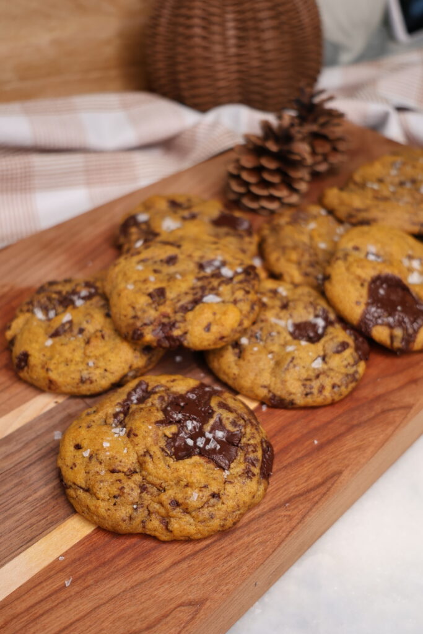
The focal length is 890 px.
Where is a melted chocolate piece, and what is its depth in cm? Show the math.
Pixel: (194, 430)
Endpoints: (175, 395), (229, 467)
Span in pixels = √((229 − 175)² + (467 − 395)²) = 90 px
Physical span ≈ 3.5 cm
Distance from the camera = focal length × physical span / span in pixels = 890 × 3.5 / 90 = 34.6 cm
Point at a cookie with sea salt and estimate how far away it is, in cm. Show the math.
Pixel: (166, 459)
Endpoints: (57, 463), (272, 455)
Span in pixels = √((272 − 57)² + (463 − 455)²) = 215 px
Physical span ≈ 8.3 cm
Distance from the camera = focal length × physical span / span in pixels = 890 × 8.3 / 215 = 34.4 cm
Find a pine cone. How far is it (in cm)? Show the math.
Pixel: (270, 167)
Endpoints: (246, 209), (297, 119)
Span in pixels = √((297 − 246)² + (209 − 119)²) = 103 px
Physical span ≈ 5.6 cm
Distance from the camera = focal length × physical span / span in pixels = 890 × 5.6 / 103 = 48.4 cm
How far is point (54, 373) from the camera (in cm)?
38.0
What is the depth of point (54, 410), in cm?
38.5
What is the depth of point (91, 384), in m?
0.380
